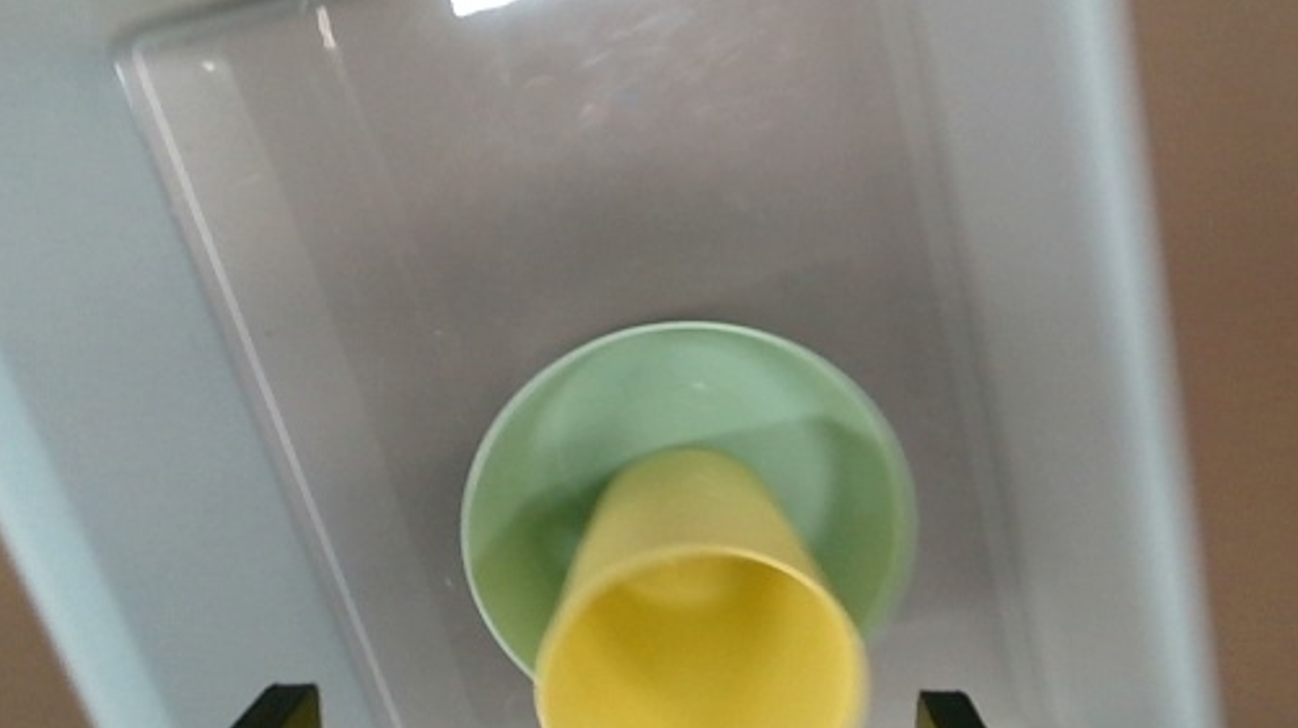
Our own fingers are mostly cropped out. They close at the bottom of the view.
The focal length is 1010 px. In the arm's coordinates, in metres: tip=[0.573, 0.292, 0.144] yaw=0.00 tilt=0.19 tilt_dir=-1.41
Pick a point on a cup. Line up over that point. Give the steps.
Cup: pixel (700, 674)
Going straight down, the gripper lands at: (636, 401)
Gap right in the picture ≈ 0.016 m
Gap up in the picture ≈ -0.064 m
Picture right, in the arm's axes = (cos(yaw), sin(yaw)) = (cos(0.00), sin(0.00)) = (1.000, 0.000)
Picture up, in the arm's axes = (-sin(yaw), cos(yaw)) = (0.000, 1.000)
Move = gap right × picture right + gap up × picture up = 0.016 × (1.000, 0.000) + (-0.064) × (0.000, 1.000) = (0.016, -0.064) m
Goal = tip + move = (0.573, 0.292) + (0.016, -0.064) = (0.589, 0.228) m
Distance to move = √(0.016² + (-0.064)²) = 0.066 m
Lined up before the move (within 0.02 m)? 0.066 ≥ 0.02, so no
